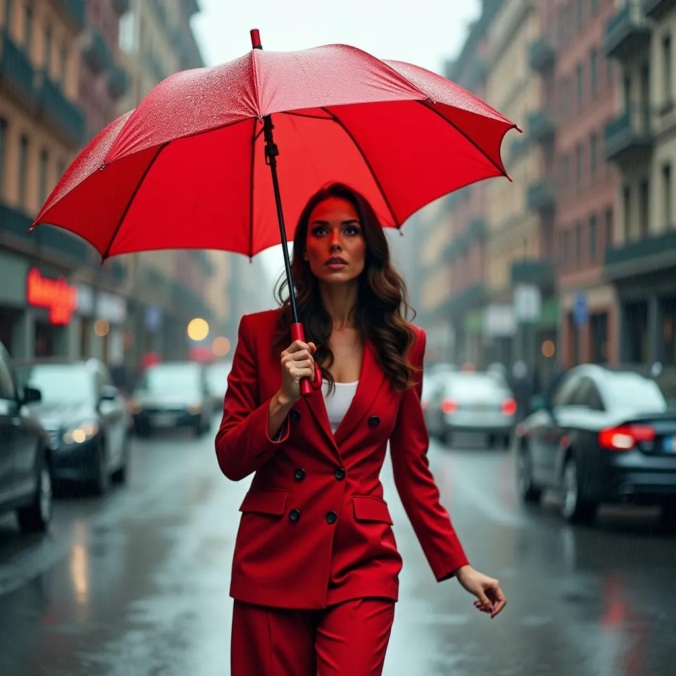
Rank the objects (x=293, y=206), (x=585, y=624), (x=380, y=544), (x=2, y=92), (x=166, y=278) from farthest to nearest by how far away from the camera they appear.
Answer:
(x=166, y=278)
(x=2, y=92)
(x=585, y=624)
(x=293, y=206)
(x=380, y=544)

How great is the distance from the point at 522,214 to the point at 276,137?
197 ft

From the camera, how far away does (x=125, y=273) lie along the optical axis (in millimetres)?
59281

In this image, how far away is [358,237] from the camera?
377 centimetres

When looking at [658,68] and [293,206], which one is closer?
[293,206]

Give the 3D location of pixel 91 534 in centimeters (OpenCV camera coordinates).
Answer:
(-217, 173, 1213)

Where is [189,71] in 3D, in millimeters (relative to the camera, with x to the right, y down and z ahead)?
(-475, -851, 4395)

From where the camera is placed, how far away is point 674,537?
12094 mm

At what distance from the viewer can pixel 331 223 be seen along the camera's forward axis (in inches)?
148

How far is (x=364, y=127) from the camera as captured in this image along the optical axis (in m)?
4.81

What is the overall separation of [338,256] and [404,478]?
636 millimetres

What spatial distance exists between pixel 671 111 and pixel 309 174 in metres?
34.4

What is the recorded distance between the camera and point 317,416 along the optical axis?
11.4 ft

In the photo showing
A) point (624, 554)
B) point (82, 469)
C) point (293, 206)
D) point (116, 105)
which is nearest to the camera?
point (293, 206)

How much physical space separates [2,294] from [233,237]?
2963cm

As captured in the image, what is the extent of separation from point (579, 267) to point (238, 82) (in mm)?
47857

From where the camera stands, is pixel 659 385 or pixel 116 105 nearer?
pixel 659 385

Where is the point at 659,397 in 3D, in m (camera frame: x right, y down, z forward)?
(2.93, 0.54, 12.55)

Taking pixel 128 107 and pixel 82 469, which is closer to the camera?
pixel 82 469

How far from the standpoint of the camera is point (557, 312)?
52250mm

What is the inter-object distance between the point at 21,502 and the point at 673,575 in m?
5.24

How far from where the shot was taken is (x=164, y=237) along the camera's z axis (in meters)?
4.82

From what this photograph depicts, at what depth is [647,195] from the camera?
41594 millimetres
